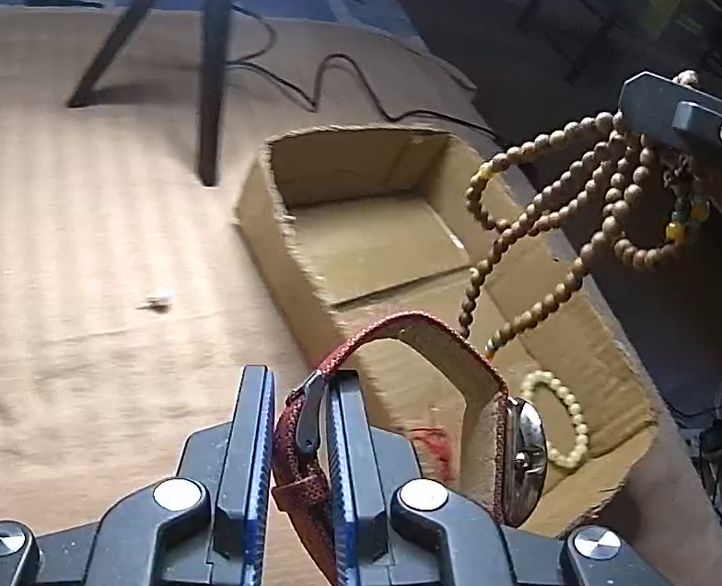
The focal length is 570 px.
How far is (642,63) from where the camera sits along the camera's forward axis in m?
2.116

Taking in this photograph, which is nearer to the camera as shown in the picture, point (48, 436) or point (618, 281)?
point (48, 436)

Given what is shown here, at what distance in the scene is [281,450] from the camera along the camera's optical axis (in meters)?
0.102

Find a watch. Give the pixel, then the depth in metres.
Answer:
[477,425], 0.126 metres

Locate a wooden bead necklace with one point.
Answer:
(562, 212)

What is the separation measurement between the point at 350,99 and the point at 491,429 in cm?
40.6

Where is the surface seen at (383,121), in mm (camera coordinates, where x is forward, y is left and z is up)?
(474, -21, 147)

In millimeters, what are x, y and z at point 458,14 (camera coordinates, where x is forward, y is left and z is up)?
(1610, -325, 864)

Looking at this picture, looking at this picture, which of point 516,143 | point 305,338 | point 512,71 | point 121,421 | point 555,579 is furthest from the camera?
point 512,71

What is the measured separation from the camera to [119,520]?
0.228ft

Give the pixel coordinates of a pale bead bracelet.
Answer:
(558, 418)

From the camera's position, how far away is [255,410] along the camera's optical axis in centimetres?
10.2

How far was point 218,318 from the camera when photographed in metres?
0.299

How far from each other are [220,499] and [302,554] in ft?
0.620

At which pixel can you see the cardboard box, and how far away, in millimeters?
(294, 249), 266 millimeters

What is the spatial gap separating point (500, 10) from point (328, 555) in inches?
81.07

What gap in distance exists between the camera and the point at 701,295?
1.229m

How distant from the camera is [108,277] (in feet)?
0.933

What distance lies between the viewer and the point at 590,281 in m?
0.484

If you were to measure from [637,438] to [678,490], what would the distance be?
118mm

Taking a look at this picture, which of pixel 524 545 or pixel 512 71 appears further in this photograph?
pixel 512 71
